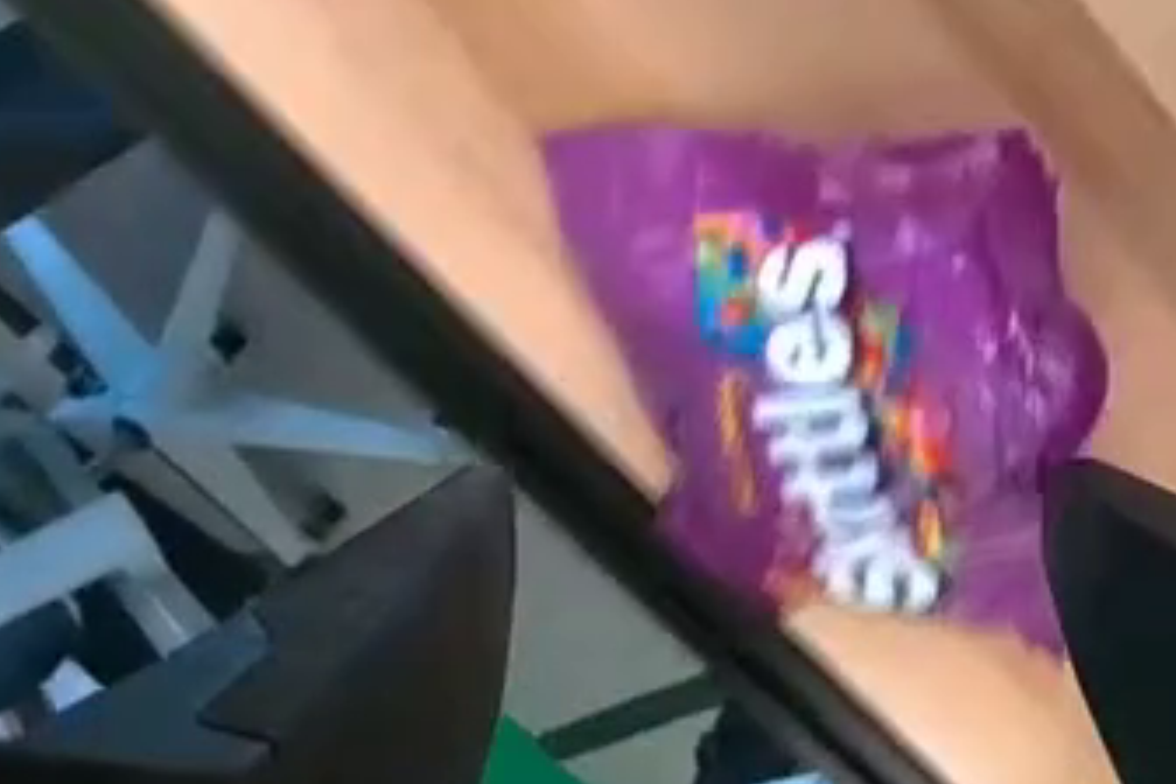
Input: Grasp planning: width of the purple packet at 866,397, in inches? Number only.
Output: 2.4
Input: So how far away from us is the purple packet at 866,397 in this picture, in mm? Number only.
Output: 137
